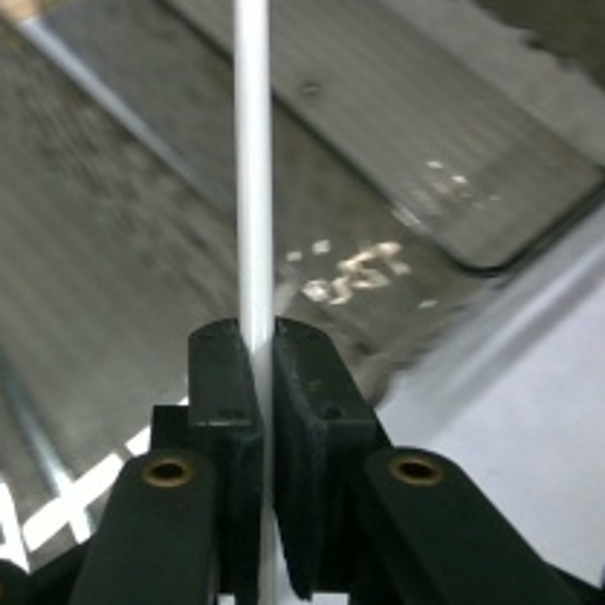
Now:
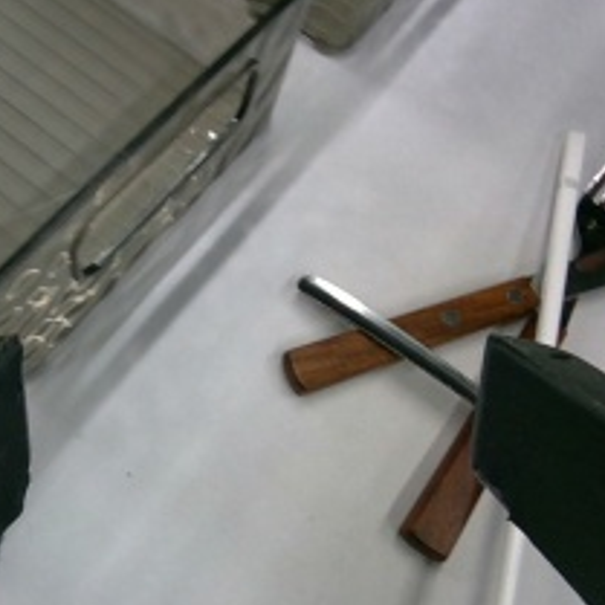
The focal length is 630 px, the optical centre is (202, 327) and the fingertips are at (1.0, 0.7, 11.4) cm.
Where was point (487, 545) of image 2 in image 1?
out of view
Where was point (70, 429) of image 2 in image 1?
[441, 423]
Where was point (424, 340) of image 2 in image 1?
out of view
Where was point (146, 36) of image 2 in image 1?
[502, 104]
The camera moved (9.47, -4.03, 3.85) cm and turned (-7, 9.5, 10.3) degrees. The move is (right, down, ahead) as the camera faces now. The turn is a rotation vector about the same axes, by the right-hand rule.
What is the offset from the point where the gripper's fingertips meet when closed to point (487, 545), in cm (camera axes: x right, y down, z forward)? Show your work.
Match in image 1: out of view, so can't triangulate
Depth ~ 20.8 cm
Right of the camera = (x - centre x) * depth / focal length = (487 - 202) * 20.8 / 630 = 9.4 cm
Down from the camera = (y - centre y) * depth / focal length = (545 - 327) * 20.8 / 630 = 7.2 cm
Offset = (right, down, depth) - fingertips = (9.4, 7.2, 20.8) - (1.0, 0.7, 11.4) = (8.4, 6.5, 9.4) cm
Would closing now pinch that exact spot? no
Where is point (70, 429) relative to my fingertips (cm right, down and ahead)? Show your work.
Match in image 1: (441, 423)
Lens distortion: small
Without the rotation = (441, 423) rotated by (7, -9.5, -10.3) degrees = (332, 310)
Shift in x = 332 - 70 = 262 px
Pixels from centre = 332 - 202 = 130 px
Depth = (focal length * move right - pixels from centre * move ahead) / shift = (630 * 9.47 - 130 * 3.85) / 262 = (5966.1 - 500.5) / 262 = 5465.6 / 262 = 20.9 cm
Right of the camera = (x - centre x) * depth / focal length = (70 - 202) * 20.9 / 630 = -4.4 cm
Down from the camera = (y - centre y) * depth / focal length = (429 - 327) * 20.9 / 630 = 3.4 cm
Offset = (right, down, depth) - fingertips = (-4.4, 3.4, 20.9) - (1.0, 0.7, 11.4) = (-5.4, 2.7, 9.5) cm
Would closing now pinch that exact spot? no
